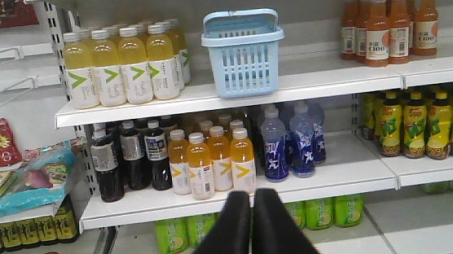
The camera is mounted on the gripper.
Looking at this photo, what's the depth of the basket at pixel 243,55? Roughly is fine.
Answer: 34 in
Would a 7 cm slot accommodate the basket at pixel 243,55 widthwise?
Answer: No
